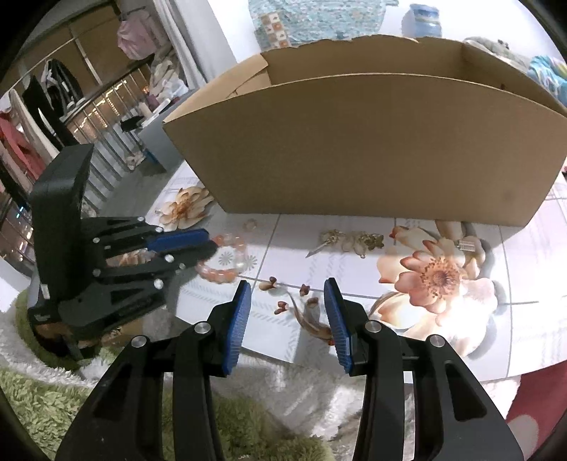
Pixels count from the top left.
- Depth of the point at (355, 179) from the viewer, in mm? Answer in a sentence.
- The point at (355, 179) has a depth from the camera of 136 mm.
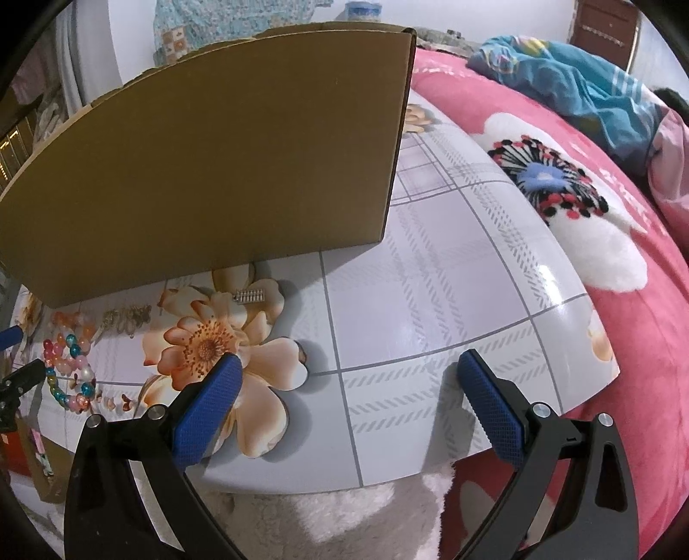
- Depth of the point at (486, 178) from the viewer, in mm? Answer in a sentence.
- The point at (486, 178) has a depth from the camera of 171 mm.
